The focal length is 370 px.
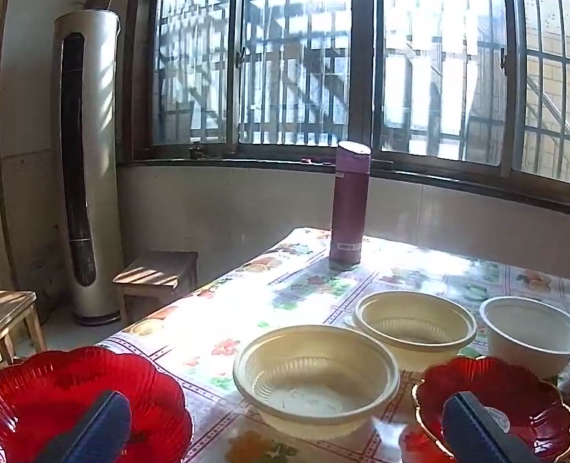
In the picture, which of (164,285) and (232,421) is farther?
(164,285)

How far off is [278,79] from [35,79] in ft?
4.33

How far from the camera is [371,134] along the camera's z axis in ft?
5.13

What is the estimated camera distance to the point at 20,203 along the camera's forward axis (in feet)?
5.46

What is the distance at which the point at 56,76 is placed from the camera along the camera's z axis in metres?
1.57

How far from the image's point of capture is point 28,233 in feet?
5.70

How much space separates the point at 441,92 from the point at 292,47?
0.71 metres

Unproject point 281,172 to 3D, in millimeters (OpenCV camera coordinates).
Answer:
(-16, -260, 1636)

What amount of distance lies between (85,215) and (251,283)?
153.5 centimetres

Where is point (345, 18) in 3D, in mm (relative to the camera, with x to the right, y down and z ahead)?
(268, -985, 1499)

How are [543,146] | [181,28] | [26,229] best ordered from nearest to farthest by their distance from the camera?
[543,146] → [26,229] → [181,28]

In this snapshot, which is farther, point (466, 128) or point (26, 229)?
point (26, 229)

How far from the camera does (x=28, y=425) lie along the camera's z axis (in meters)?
0.24

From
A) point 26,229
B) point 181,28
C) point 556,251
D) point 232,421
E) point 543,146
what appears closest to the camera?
point 232,421

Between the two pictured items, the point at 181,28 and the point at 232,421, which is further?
the point at 181,28

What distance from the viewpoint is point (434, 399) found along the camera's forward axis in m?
0.30

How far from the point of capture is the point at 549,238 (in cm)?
115.8

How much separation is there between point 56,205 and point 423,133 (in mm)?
1959

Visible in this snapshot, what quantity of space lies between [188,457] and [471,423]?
0.816 ft

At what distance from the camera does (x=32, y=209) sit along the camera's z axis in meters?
1.74

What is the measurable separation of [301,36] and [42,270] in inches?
73.73

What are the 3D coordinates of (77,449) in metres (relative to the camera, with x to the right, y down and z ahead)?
(-0.051, 0.050, 0.068)

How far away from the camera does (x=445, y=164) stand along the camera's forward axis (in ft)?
4.71
